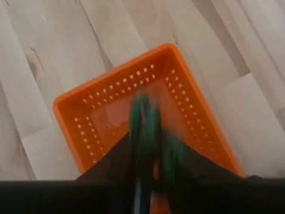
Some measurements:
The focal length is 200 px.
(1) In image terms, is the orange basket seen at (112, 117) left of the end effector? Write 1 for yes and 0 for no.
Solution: 1
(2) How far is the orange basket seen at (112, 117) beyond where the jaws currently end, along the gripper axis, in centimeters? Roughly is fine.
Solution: 11 cm more.
